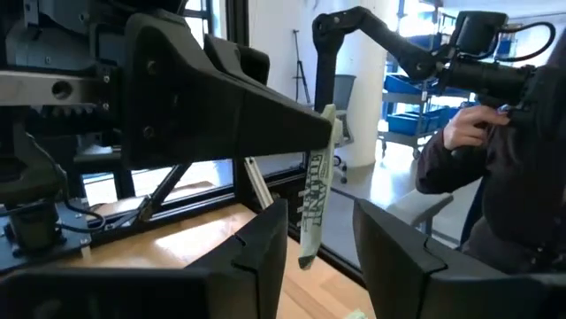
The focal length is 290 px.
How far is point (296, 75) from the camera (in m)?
3.454
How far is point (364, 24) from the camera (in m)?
0.642
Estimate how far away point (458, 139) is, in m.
0.507
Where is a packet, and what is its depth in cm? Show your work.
Location: (309, 222)
Endpoints: (305, 184), (330, 188)
Size in the image = sqrt((330 - 305)^2 + (188 - 184)^2) = 25 px
Real size: about 1.0 cm
Depth = focal length * real size / size in the image = 290 * 1.0 / 25 = 11.6 cm
